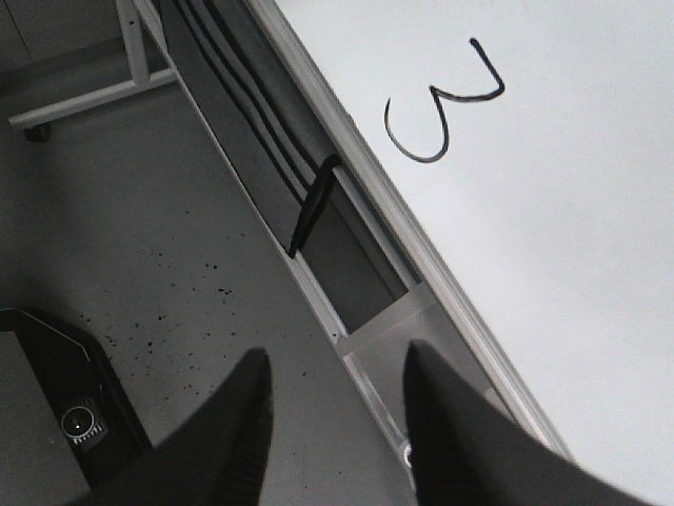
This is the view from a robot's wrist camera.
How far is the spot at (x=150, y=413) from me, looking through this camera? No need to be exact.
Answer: ~40 inches
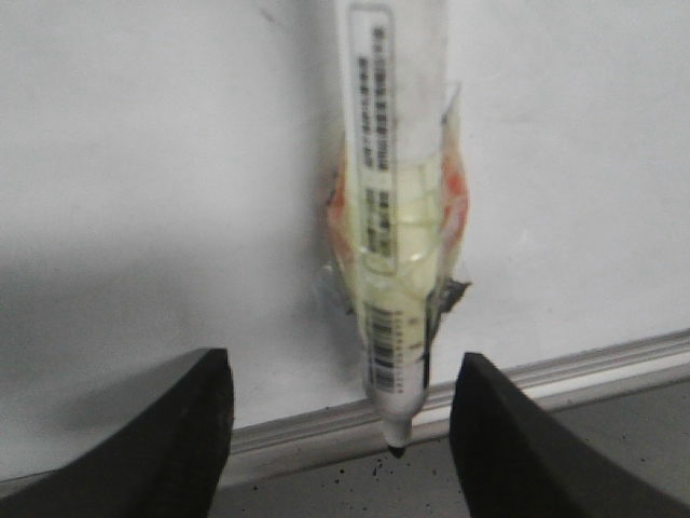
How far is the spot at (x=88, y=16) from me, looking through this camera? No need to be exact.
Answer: ~3 inches
